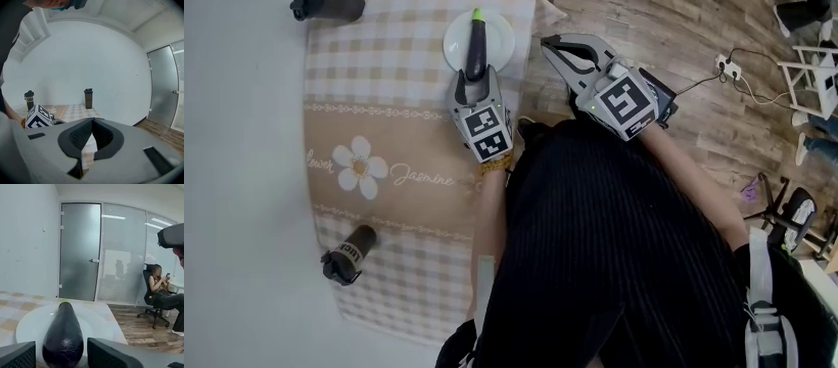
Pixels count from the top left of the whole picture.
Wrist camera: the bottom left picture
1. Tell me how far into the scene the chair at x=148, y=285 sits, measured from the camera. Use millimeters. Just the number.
1979
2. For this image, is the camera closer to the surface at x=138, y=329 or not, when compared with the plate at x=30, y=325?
no
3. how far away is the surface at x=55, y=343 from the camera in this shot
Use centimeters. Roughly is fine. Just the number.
8
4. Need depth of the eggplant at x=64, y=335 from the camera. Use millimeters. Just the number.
85
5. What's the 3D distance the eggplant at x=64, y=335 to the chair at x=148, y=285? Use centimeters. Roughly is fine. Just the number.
223
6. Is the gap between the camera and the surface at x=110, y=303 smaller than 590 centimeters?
yes
